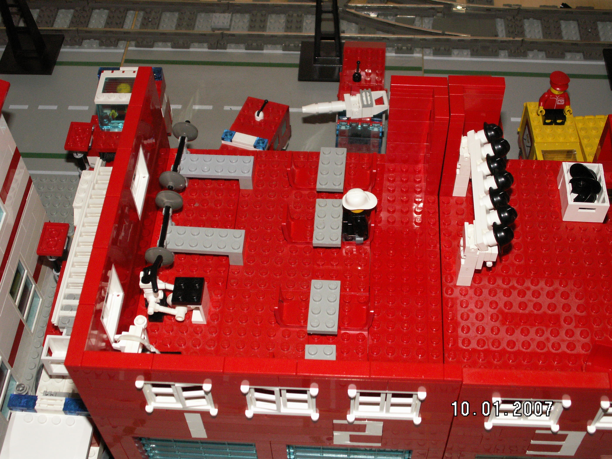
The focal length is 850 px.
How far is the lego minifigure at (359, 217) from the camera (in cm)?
47.8
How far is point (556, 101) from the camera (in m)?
0.580
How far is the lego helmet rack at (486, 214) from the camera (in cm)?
47.7
